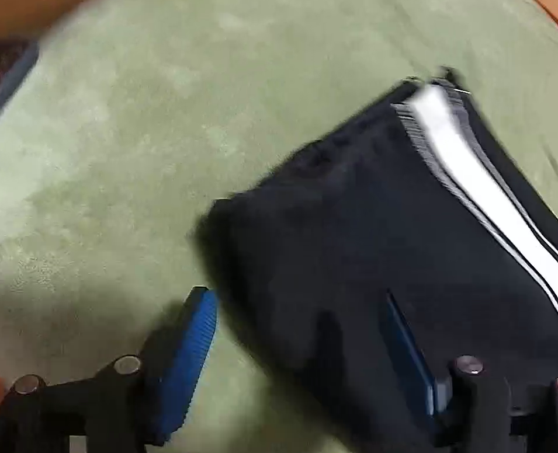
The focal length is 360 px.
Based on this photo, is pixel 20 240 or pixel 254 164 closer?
pixel 20 240

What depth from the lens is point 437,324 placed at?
0.16 metres

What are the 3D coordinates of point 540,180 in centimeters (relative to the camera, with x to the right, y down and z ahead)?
(25.7, -4.2, 28.2)

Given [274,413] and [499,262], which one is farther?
[499,262]

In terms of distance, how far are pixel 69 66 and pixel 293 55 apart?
15.0 cm

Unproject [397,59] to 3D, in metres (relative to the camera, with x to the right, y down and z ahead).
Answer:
(0.104, -0.147, 0.280)

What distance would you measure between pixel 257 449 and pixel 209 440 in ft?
0.07

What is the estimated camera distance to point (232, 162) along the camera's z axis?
179 mm

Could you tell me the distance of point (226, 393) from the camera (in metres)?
0.13

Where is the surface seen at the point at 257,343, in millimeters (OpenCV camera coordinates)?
(-9, 49, 145)

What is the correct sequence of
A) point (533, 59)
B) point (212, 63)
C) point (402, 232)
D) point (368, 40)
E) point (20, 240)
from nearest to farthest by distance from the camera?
point (20, 240) < point (402, 232) < point (212, 63) < point (368, 40) < point (533, 59)

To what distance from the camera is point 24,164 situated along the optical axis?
0.14m

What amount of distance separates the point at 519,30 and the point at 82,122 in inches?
29.37

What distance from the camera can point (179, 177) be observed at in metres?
0.17

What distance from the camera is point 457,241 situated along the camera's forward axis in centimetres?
18.1

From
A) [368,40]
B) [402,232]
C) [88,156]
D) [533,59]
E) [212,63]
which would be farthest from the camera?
[533,59]

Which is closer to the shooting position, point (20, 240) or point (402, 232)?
point (20, 240)

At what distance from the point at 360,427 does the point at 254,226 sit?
0.326ft

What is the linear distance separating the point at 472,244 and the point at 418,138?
0.07 meters

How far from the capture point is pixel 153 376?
0.247ft

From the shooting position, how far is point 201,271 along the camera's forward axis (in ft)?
0.50

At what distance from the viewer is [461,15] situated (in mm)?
412

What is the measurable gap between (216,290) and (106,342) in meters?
0.05
